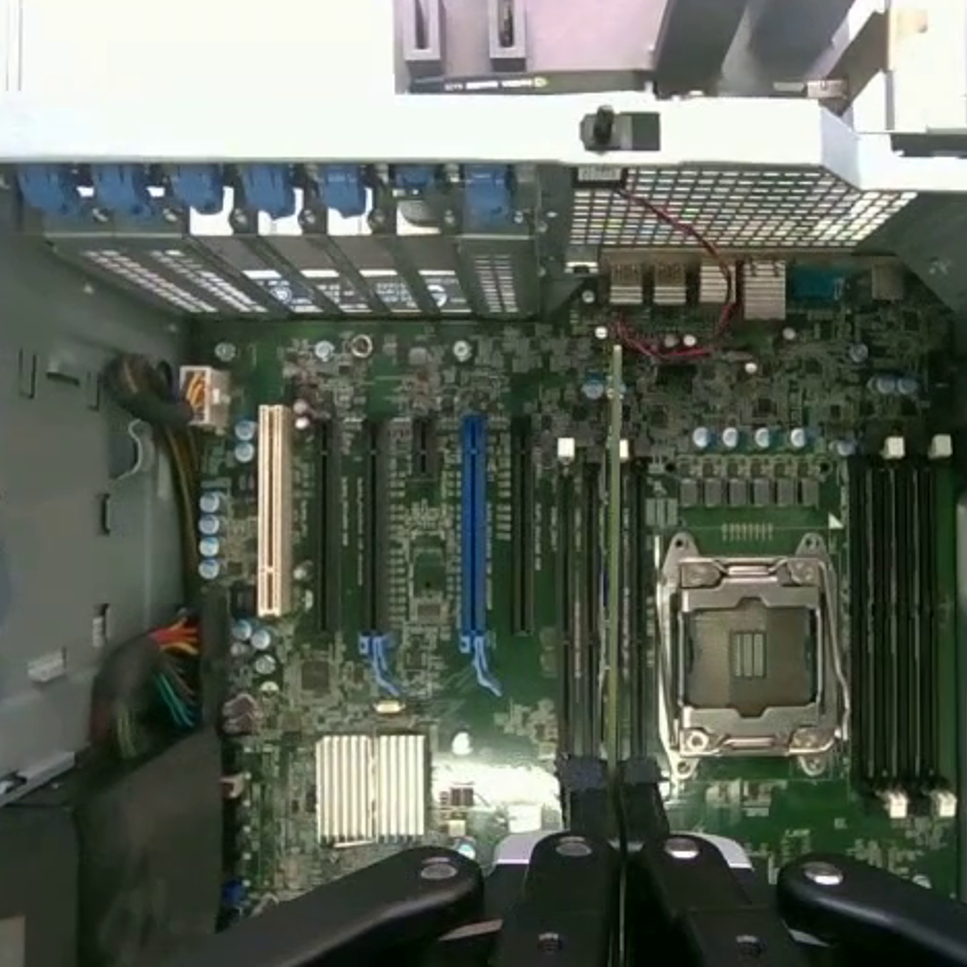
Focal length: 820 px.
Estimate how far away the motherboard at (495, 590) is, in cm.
34.6
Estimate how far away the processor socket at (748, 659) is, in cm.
34.3
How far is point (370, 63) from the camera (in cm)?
36.6
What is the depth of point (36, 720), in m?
0.243
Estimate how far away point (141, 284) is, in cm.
28.6
